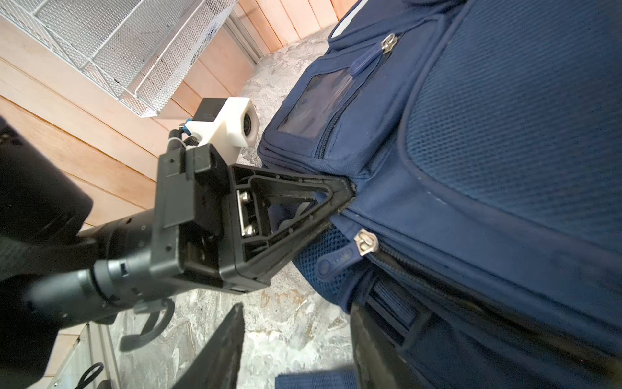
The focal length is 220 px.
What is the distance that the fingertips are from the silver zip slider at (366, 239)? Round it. 5 cm
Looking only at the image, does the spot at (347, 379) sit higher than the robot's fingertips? no
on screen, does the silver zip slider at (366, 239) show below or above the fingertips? above
